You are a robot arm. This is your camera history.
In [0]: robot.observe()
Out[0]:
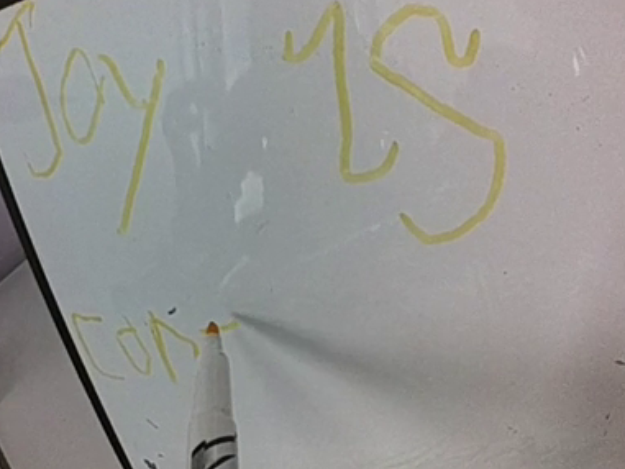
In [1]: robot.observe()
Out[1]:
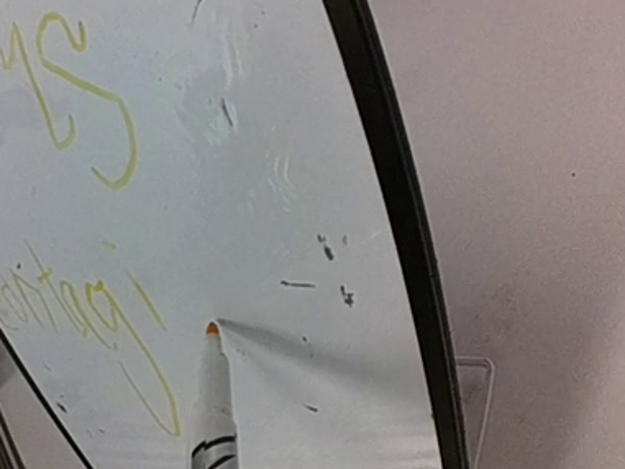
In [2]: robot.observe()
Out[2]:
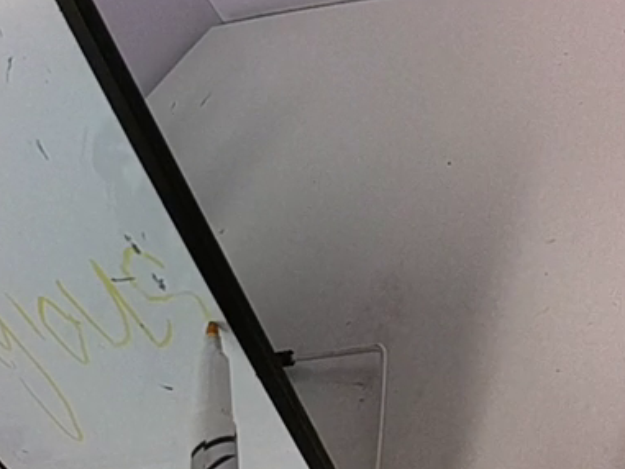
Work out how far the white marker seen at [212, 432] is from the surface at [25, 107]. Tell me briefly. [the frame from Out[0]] I'd say 105 millimeters.
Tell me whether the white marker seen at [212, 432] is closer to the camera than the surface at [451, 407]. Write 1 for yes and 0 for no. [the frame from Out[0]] 1
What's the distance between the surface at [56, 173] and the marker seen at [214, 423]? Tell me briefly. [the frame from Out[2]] I'd say 76 millimeters.
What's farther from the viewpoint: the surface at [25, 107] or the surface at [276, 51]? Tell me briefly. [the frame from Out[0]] The surface at [25, 107], it's more distant.
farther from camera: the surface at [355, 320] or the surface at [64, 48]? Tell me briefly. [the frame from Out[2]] It would be the surface at [355, 320].
